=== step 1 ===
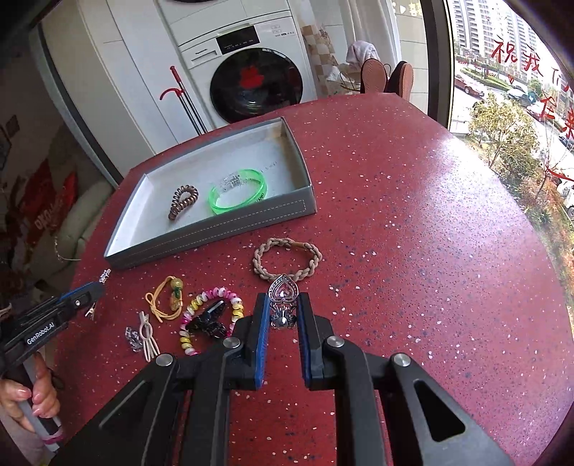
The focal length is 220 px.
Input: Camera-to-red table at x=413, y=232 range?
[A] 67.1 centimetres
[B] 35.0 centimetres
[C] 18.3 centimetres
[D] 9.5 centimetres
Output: C
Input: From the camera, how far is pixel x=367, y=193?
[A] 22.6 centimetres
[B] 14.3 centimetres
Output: A
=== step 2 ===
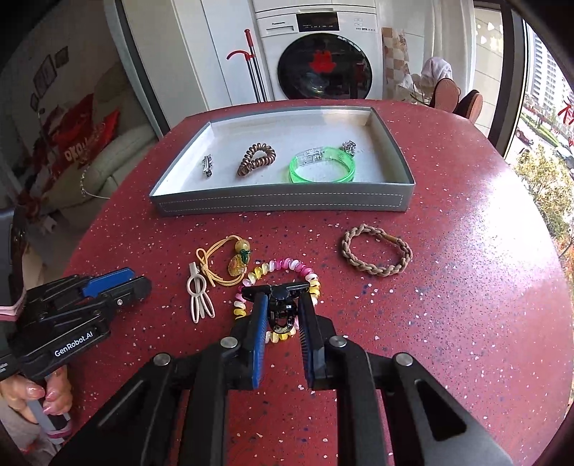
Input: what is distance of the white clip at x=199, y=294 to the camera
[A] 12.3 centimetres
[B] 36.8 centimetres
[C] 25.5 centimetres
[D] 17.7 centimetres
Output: D
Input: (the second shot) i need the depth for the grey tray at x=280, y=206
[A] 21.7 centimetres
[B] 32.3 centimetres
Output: A
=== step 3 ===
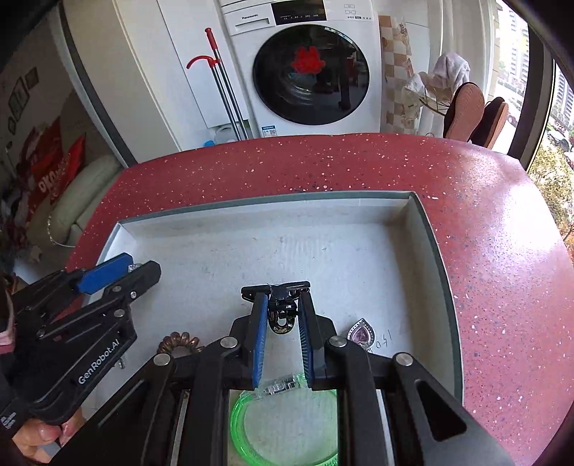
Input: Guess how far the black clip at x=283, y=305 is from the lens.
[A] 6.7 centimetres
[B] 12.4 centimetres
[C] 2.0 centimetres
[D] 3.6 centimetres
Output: B
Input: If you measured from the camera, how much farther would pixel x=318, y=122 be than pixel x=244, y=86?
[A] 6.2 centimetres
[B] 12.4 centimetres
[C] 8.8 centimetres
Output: B
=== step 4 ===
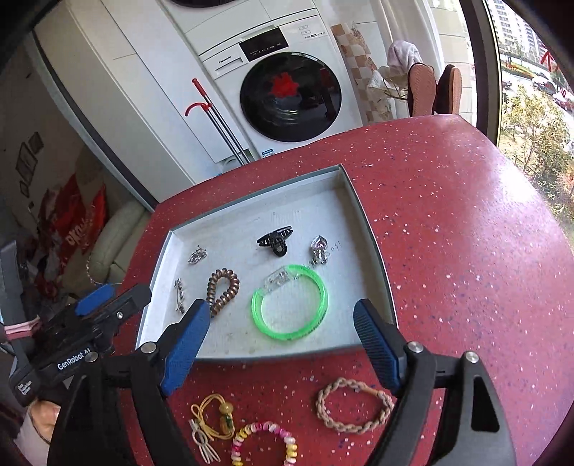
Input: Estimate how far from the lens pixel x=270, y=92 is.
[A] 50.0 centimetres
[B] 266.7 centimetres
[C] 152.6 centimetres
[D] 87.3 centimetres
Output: D
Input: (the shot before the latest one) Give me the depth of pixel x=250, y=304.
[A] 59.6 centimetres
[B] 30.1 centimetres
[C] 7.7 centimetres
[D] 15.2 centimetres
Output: D
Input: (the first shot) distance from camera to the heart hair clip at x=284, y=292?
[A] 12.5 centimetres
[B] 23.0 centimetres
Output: A
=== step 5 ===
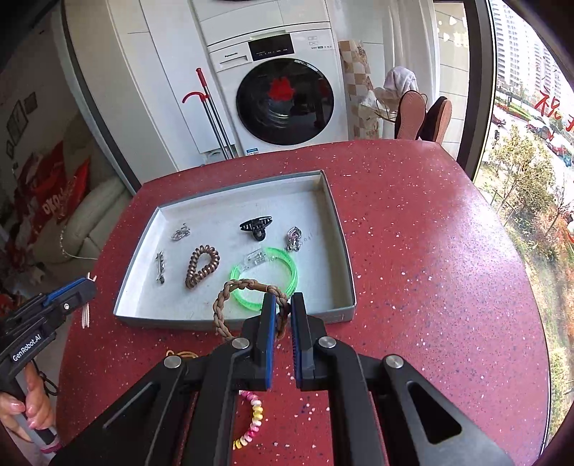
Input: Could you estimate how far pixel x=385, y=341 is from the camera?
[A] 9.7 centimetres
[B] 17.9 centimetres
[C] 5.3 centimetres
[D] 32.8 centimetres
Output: B
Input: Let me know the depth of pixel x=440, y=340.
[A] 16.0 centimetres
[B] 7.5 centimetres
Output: A
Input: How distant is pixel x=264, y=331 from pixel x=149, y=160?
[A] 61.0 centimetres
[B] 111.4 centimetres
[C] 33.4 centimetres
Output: B
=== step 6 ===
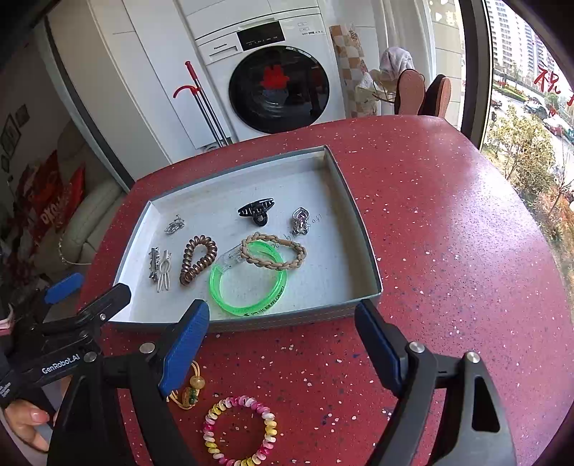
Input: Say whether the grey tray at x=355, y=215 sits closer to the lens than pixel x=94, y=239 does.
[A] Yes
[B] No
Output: A
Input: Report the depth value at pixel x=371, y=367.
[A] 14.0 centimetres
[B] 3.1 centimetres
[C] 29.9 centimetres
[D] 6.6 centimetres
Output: A
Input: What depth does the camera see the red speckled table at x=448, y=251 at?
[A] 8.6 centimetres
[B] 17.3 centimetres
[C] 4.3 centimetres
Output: B
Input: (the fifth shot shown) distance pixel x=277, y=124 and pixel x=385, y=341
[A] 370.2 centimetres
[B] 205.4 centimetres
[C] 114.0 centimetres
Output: C
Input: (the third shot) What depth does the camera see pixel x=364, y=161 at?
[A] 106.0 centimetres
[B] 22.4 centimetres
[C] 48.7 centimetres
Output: B
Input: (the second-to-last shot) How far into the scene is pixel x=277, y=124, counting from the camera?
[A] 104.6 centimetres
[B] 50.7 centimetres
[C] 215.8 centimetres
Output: A
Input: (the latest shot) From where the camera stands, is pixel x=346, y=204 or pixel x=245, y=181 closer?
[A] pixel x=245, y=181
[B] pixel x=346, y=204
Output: B
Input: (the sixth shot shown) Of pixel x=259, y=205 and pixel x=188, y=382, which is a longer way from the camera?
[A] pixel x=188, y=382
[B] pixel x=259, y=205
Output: B
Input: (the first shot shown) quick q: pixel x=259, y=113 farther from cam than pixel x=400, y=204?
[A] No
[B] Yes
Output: B
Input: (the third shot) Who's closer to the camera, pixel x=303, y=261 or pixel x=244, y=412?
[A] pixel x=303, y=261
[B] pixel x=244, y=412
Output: B
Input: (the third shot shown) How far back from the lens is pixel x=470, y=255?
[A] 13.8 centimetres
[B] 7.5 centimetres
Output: A
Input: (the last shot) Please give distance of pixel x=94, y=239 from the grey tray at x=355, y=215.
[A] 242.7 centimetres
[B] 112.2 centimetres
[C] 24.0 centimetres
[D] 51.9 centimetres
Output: B
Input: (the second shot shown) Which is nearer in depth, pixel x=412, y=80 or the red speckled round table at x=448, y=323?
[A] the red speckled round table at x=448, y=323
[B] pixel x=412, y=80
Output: A
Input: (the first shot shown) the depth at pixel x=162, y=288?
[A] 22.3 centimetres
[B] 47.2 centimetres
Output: A
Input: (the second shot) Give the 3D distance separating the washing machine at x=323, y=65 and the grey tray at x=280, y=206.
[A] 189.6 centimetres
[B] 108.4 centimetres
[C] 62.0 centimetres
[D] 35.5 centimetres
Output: B
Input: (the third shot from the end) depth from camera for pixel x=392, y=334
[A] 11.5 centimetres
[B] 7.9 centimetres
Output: B
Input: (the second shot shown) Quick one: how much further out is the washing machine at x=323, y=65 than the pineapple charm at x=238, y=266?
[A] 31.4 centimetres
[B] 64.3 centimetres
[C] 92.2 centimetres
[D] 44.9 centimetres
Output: B
